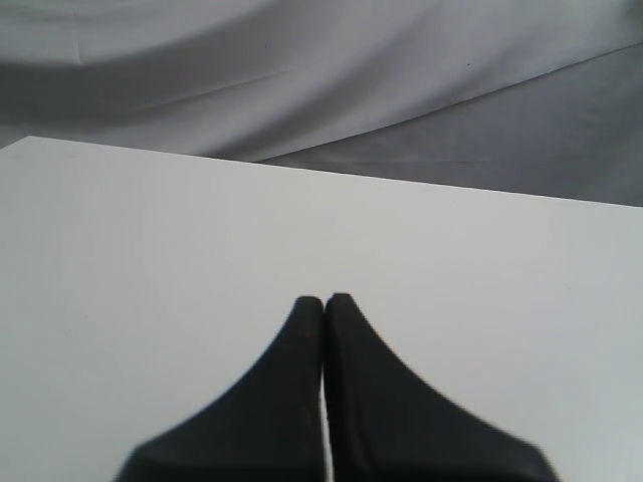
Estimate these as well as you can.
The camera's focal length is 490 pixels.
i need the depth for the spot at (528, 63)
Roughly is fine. Close to 108 cm.
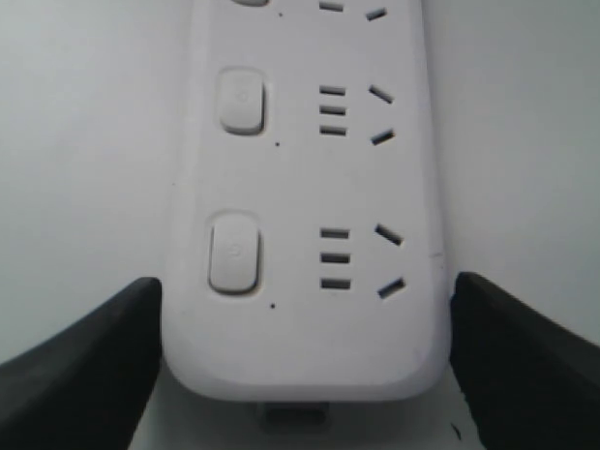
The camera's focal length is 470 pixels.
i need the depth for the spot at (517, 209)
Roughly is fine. Close to 17 cm.
